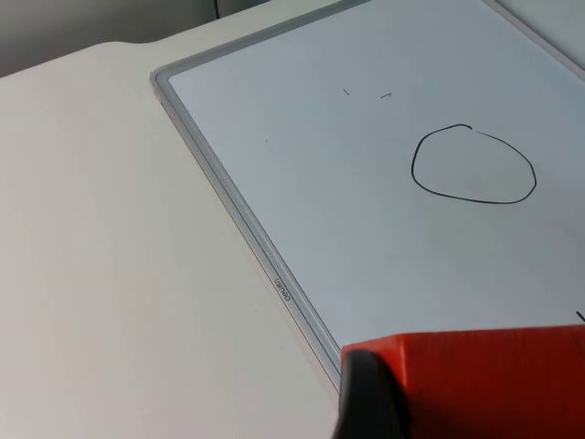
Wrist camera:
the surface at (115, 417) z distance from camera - 394mm.
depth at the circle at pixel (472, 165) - 508mm.
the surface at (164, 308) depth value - 439mm.
